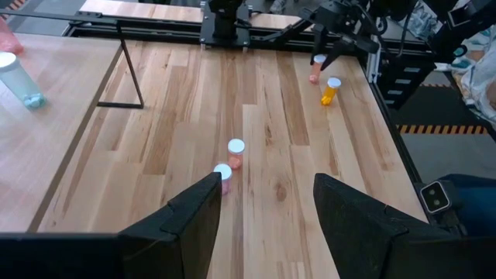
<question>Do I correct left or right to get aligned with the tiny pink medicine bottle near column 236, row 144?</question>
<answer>left</answer>
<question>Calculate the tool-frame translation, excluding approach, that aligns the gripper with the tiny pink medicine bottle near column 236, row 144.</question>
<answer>3.2 cm to the left, 8.6 cm down</answer>
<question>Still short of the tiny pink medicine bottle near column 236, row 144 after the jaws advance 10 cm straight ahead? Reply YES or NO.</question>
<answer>YES</answer>
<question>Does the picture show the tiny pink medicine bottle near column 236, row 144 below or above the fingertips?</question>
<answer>above</answer>
